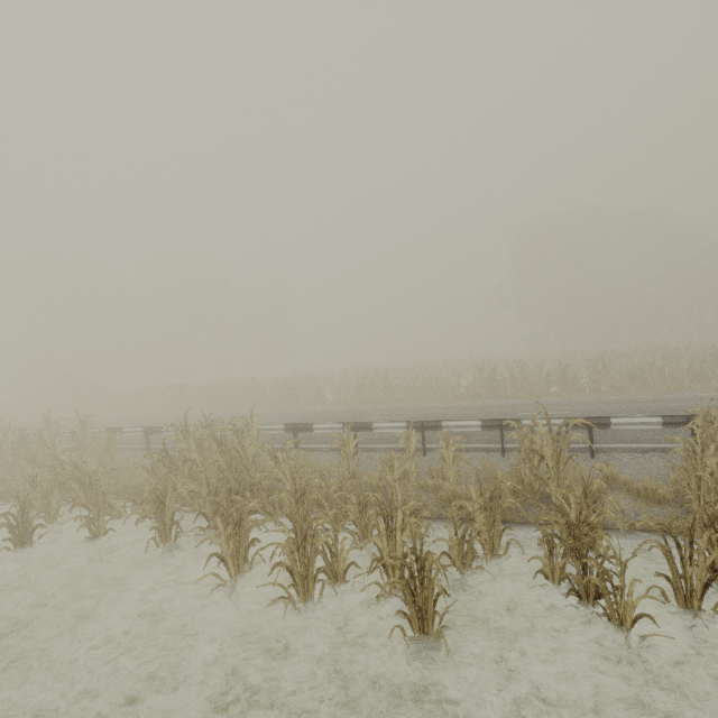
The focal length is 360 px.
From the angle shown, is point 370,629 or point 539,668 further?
point 370,629

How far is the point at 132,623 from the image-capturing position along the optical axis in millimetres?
5547

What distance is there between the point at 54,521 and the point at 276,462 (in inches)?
224

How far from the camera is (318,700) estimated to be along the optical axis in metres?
4.04

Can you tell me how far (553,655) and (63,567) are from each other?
8973 millimetres

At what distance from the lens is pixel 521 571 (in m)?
5.79

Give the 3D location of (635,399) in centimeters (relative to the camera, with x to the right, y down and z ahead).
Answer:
(1071, 159, 1390)

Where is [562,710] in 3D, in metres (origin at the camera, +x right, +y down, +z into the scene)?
(2.10, 3.62, 3.70)

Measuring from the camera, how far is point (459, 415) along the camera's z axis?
1359cm

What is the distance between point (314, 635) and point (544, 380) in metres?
17.2

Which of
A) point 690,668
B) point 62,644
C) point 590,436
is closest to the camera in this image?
point 690,668

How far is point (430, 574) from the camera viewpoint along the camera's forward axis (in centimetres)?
399

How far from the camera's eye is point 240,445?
8.09 metres

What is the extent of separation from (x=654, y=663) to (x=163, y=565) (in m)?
7.85

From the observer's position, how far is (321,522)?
484 centimetres

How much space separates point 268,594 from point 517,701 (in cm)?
383

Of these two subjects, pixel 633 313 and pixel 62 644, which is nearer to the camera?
pixel 62 644

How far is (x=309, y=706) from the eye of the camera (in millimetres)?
3986

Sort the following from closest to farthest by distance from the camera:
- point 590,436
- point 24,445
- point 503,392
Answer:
point 590,436 → point 24,445 → point 503,392

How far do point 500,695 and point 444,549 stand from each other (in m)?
2.49

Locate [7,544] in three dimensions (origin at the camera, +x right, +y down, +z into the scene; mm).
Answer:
(-8434, 4453, 8609)

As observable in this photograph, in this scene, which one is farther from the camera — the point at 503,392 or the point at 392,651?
the point at 503,392
